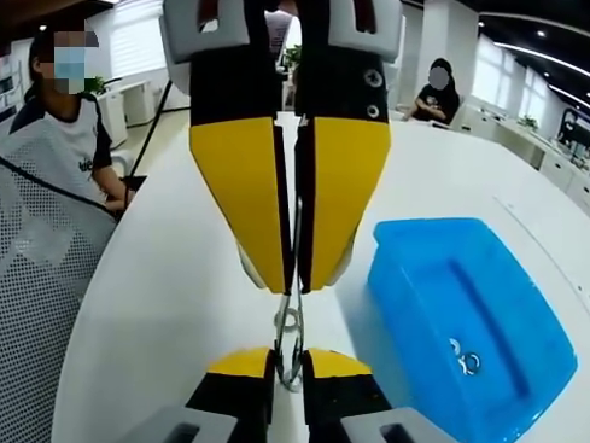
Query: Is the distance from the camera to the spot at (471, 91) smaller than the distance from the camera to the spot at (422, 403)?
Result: No
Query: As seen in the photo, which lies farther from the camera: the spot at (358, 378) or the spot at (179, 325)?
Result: Out of the spot at (358, 378) and the spot at (179, 325), the one further from the camera is the spot at (179, 325).
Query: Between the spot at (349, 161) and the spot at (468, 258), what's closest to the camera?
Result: Out of the spot at (349, 161) and the spot at (468, 258), closest to the camera is the spot at (349, 161).
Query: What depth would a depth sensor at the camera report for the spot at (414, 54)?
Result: The spot at (414, 54) is at a depth of 136.7 inches.
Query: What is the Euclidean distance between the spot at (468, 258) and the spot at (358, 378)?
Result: Taking depth into account, the spot at (468, 258) and the spot at (358, 378) are 7.5 inches apart.
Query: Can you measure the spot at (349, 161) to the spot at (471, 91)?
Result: The 3D distance between the spot at (349, 161) and the spot at (471, 91) comes to 198.5 inches.
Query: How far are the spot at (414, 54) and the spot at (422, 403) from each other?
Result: Taking depth into account, the spot at (414, 54) and the spot at (422, 403) are 196.9 inches apart.
